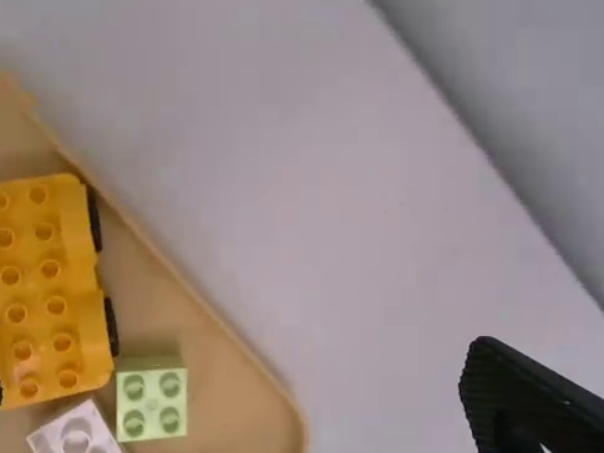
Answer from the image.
Would a 10 cm advance of the TCP along its approach vector fall short of the white block at (85, 449)?
(A) No
(B) Yes
Answer:
A
Would a 5 cm advance of the TCP along its approach vector fall short of the light green block at (153, 401)?
(A) No
(B) Yes
Answer:
B
sideways + vertical offset from gripper axis to the white block at (85, 449)
(A) right: 6.7 cm; down: 13.2 cm
(B) left: 6.7 cm; up: 13.2 cm
(C) right: 6.7 cm; up: 13.2 cm
(D) left: 6.7 cm; down: 13.2 cm
Answer:
D
In the wrist image, what vertical offset does the light green block at (153, 401) have from the end effector's pointing axis?
(A) up: 11.3 cm
(B) down: 11.3 cm
Answer:
B
If I wanted my jaws lined up with the light green block at (153, 401), how far would I slide sideways?
(A) right: 3.6 cm
(B) left: 3.6 cm
Answer:
B
